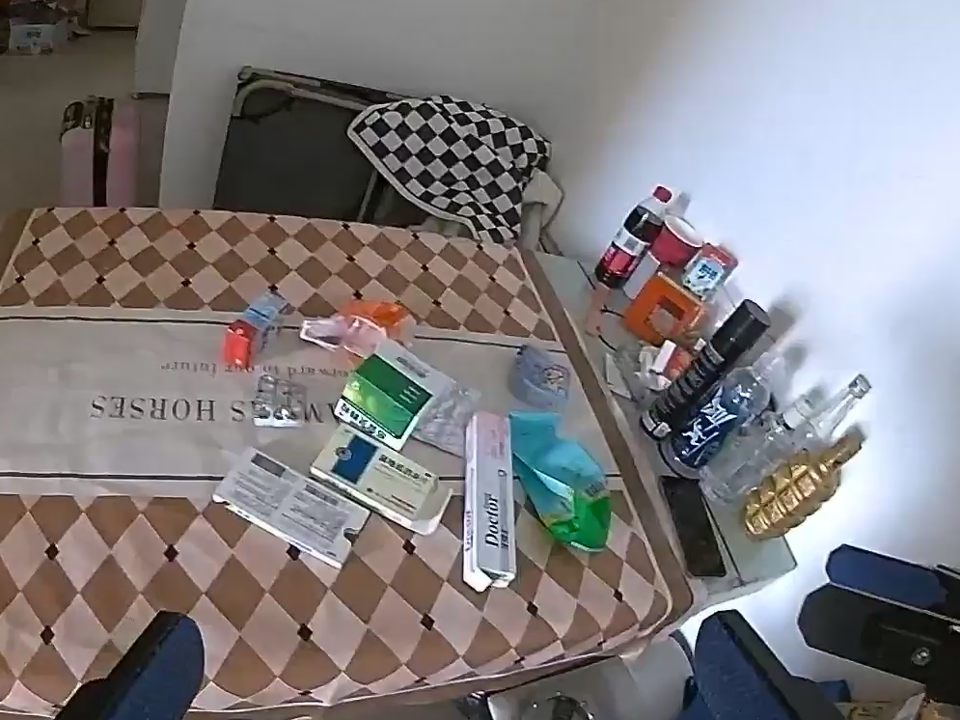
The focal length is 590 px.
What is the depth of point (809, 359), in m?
0.638
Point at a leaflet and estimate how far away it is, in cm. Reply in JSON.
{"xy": [291, 505], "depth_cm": 43.6}
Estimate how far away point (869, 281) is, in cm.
54.4
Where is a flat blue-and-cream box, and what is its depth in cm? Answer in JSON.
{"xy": [371, 465], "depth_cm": 48.0}
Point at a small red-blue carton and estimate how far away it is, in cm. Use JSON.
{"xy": [251, 333], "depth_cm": 49.2}
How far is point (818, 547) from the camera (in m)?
0.620
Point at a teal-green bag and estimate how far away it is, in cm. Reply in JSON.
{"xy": [560, 481], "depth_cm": 52.2}
